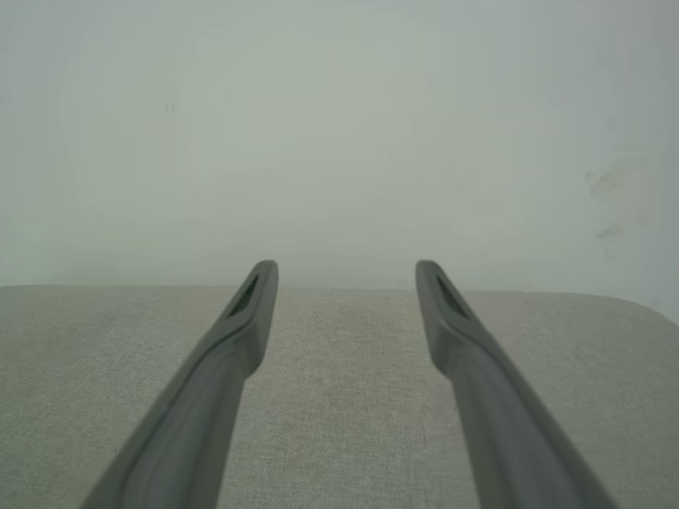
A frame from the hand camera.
Point column 49, row 218 has a depth from the camera of 72.0 cm.
From where the picture was taken, point column 193, row 276 is about 72.9 cm away.
Between point column 494, row 227 and point column 378, row 338, the one that lies farther from the camera is point column 494, row 227.
In this image, the depth of point column 452, row 305 is roughly 9.1 cm.
Seen from the camera, point column 143, row 76 lies at a depth of 57.5 cm.
From the lens, point column 605, row 197 is about 56.2 cm away.
Taking depth into account, point column 605, row 197 and point column 143, row 76 are 80.6 cm apart.
